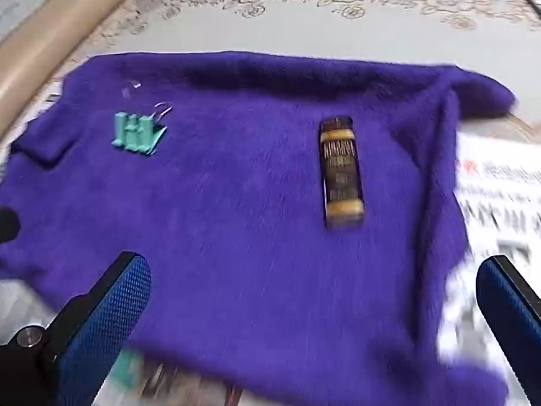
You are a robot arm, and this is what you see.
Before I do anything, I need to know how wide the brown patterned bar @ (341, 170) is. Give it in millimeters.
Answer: 23 mm
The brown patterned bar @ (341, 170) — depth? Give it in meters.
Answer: 0.23 m
